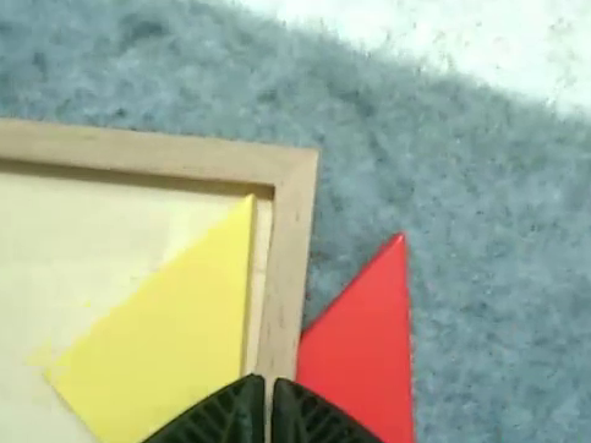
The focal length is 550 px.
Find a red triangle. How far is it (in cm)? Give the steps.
Location: (365, 350)
Opposite edges: (298, 354), (411, 350)
Apparent span = √((411 - 298)² + (354 - 350)²) = 113 px
Real span ≈ 2.9 cm
Depth = focal length × real span / apparent span = 550 × 2.9 / 113 = 14.1 cm
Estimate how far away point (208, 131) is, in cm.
14.4
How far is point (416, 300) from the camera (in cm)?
14.6
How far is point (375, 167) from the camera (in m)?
0.145
